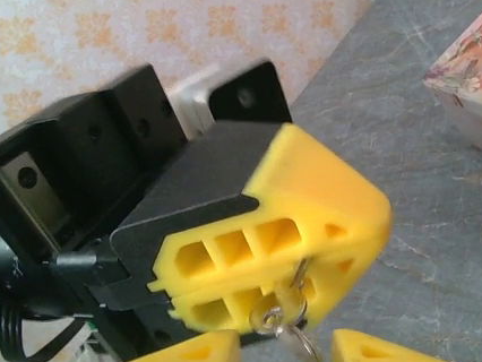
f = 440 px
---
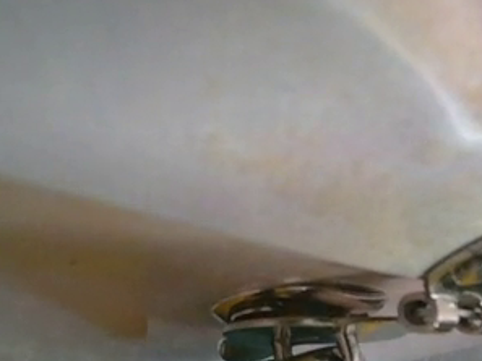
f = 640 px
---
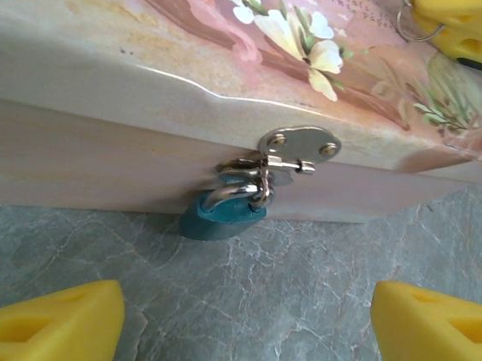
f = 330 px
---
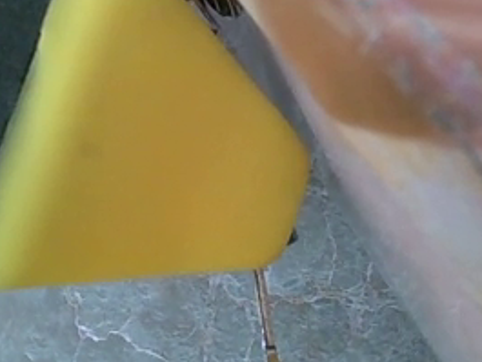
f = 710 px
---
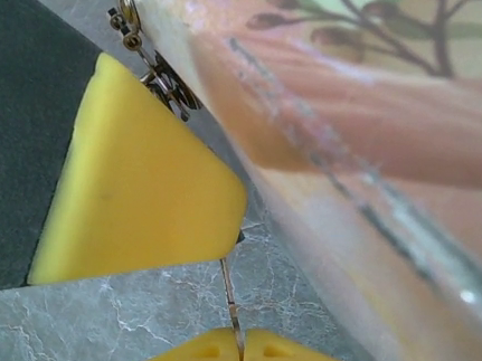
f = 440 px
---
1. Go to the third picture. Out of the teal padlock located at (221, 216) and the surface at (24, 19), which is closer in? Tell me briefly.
Going with the surface at (24, 19).
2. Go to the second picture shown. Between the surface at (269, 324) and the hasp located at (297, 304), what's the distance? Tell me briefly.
Best guess: 0.4 centimeters.
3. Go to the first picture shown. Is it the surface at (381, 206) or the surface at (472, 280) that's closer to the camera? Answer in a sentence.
The nearer one is the surface at (381, 206).
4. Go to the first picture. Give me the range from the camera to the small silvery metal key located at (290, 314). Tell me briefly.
About 12.1 centimeters from the camera.
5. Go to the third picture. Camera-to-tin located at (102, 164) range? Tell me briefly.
8.7 centimeters from the camera.
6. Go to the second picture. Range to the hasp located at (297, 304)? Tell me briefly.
Estimated at 7.0 centimeters.
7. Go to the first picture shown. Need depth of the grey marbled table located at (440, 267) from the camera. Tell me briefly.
35.1 centimeters, roughly.
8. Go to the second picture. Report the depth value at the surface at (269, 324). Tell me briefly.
Estimated at 7.1 centimeters.
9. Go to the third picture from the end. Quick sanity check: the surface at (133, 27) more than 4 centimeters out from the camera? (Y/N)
Y
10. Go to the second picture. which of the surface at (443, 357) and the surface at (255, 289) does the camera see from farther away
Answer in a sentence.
The surface at (443, 357) sits farther back.
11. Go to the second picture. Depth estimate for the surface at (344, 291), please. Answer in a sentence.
I'd estimate 7.1 centimeters.
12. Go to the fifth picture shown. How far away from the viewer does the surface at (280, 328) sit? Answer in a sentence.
It's about 16.9 centimeters away.
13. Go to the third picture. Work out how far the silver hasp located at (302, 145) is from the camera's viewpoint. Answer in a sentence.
I'd estimate 7.9 centimeters.
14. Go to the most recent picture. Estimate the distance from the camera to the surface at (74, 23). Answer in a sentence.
I'd say 37.5 centimeters.
